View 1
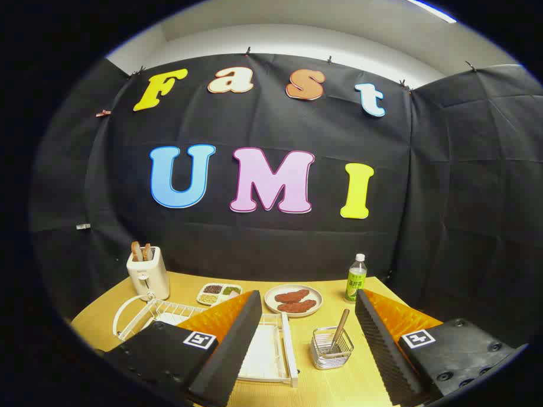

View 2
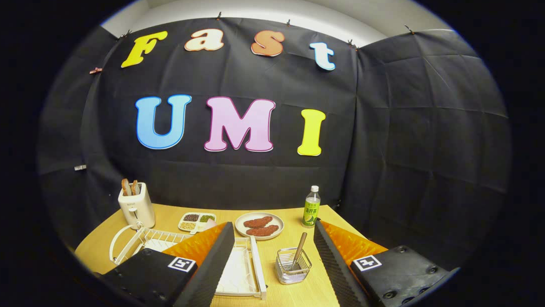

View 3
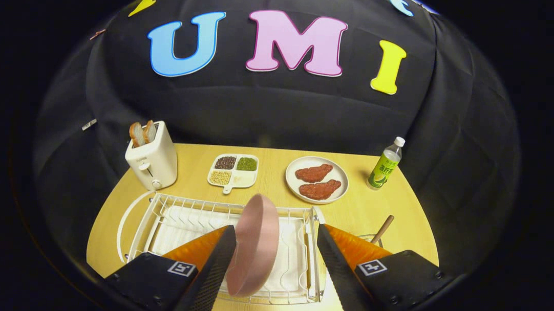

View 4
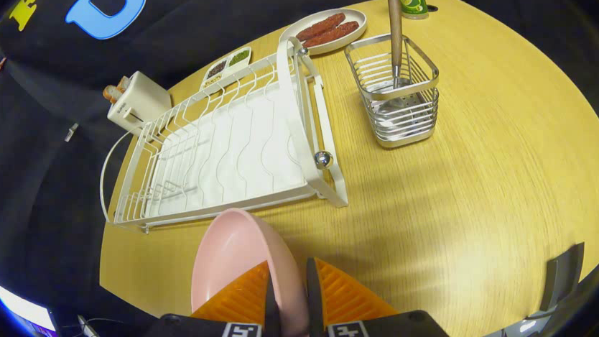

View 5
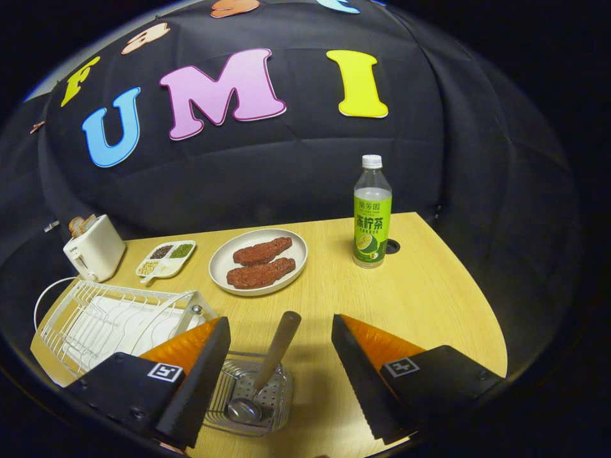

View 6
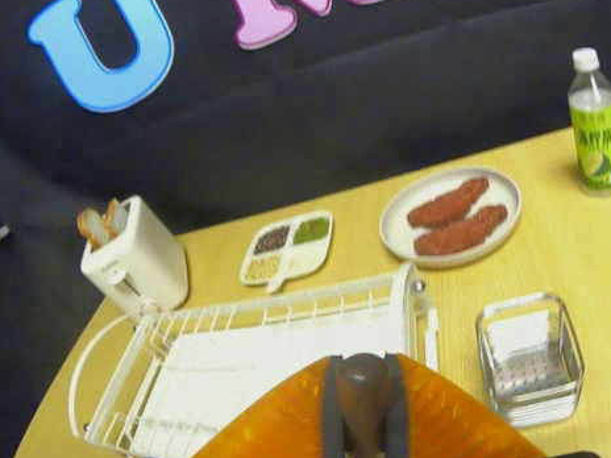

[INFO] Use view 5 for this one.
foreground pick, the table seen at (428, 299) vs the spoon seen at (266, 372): The spoon
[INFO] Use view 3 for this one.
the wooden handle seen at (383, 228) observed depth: 9.6 inches
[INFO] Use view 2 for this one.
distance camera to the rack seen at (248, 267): 14.2 inches
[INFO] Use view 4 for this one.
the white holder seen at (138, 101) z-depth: 18.7 inches
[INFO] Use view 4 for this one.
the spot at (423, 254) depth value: 7.0 inches
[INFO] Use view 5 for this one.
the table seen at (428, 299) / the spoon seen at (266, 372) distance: 9.8 inches
